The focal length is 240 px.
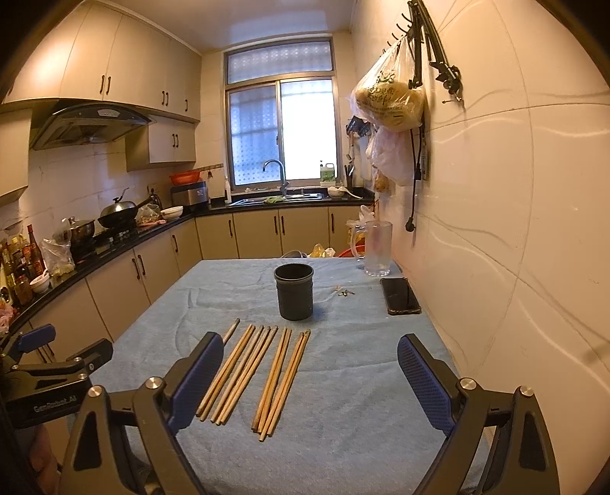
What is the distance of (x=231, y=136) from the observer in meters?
2.139

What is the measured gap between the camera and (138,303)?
116.6 cm

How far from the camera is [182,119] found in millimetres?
1713

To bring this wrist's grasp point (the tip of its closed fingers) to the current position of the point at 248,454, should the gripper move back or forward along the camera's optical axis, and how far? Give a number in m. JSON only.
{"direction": "forward", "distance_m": 0.093}

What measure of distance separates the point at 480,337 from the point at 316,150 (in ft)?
7.294

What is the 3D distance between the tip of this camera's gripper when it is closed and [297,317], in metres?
0.376

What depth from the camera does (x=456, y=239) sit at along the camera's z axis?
1.764 ft

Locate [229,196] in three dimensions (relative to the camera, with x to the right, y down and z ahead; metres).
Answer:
(-0.769, -0.702, 2.107)

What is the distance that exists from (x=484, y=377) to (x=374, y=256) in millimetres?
452

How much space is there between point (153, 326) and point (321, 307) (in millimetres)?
417

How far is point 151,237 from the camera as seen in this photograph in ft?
4.230

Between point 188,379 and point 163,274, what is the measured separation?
1661mm

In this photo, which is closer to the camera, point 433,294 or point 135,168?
point 433,294

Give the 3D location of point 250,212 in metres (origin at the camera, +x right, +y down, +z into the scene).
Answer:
(-0.449, -0.437, 1.740)

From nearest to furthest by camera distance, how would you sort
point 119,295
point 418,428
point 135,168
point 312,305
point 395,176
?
point 418,428 < point 312,305 < point 395,176 < point 119,295 < point 135,168

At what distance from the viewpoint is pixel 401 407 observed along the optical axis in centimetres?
28.0

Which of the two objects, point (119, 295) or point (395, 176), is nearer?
point (395, 176)

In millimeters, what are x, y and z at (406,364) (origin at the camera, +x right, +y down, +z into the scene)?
(50, 49, 107)

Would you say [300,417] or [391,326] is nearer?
[300,417]

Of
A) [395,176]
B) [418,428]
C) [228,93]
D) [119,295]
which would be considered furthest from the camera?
[228,93]

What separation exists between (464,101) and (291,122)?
2.063 meters

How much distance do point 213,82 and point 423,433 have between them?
9.714 feet

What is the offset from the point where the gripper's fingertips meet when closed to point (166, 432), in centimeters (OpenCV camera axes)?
(-4.4, 1.3, -8.1)

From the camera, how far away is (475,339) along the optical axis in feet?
1.420

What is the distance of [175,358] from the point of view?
37.8 centimetres

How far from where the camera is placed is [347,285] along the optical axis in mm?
639

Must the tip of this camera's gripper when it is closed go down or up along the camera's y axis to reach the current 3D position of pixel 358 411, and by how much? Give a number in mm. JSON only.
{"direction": "down", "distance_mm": 166}
